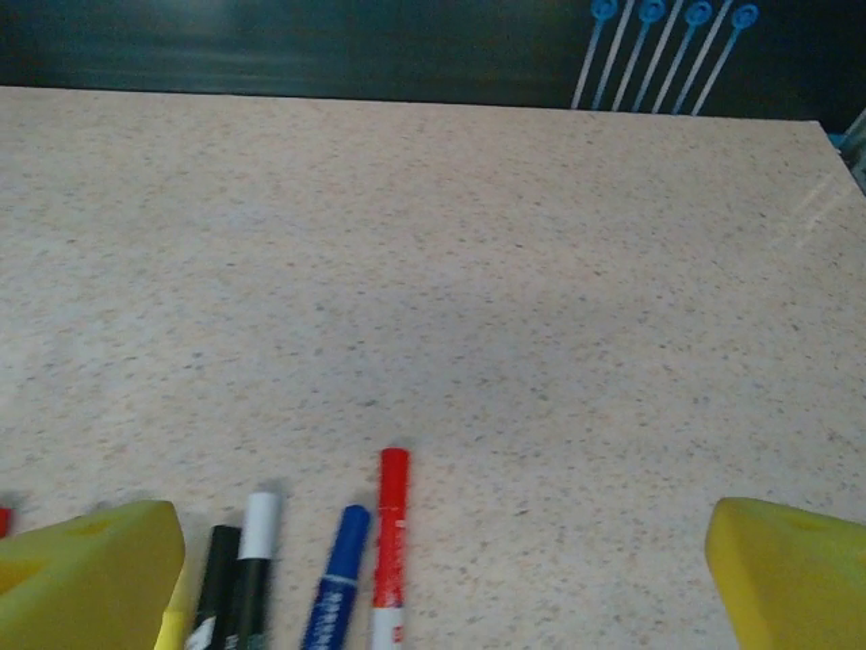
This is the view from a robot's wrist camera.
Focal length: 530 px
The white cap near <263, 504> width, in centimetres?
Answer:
1.5 cm
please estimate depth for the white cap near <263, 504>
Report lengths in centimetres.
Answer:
25.9 cm
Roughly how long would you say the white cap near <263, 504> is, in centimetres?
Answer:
3.0 cm
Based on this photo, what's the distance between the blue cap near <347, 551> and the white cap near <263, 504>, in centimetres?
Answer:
4.8 cm
